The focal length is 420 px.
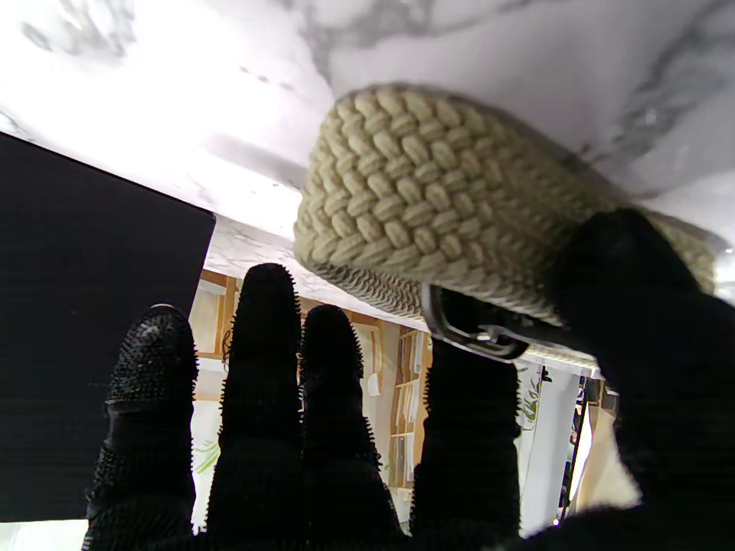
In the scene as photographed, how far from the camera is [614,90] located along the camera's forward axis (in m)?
0.066

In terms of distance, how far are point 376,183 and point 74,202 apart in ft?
0.490

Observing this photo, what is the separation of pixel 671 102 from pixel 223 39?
2.86 inches

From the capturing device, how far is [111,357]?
174mm

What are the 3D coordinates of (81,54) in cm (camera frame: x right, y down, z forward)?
(-6.1, -4.7, 8.5)

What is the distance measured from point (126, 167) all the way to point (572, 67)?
0.156m

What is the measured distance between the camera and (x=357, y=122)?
7.5cm

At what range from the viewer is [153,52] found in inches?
3.14

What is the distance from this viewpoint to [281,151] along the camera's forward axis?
0.371 feet

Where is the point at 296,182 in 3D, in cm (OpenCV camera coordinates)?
(-2.3, -3.0, 13.5)

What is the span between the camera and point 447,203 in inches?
2.88

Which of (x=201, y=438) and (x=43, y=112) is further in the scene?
(x=201, y=438)

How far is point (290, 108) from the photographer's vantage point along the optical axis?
90 millimetres

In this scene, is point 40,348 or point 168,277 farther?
point 168,277

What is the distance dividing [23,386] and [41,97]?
0.112 metres

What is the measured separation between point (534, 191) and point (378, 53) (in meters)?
0.037

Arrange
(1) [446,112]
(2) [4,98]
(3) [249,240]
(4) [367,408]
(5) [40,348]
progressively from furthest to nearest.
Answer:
(4) [367,408]
(3) [249,240]
(5) [40,348]
(2) [4,98]
(1) [446,112]

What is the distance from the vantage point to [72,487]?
16.5cm

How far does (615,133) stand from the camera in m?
0.076

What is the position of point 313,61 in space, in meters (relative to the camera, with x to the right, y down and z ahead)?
(-0.010, -0.037, 0.073)

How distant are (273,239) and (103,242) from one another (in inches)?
3.32

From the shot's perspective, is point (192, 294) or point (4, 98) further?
point (192, 294)

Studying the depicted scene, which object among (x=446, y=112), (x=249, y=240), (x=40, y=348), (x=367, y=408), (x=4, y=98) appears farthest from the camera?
(x=367, y=408)
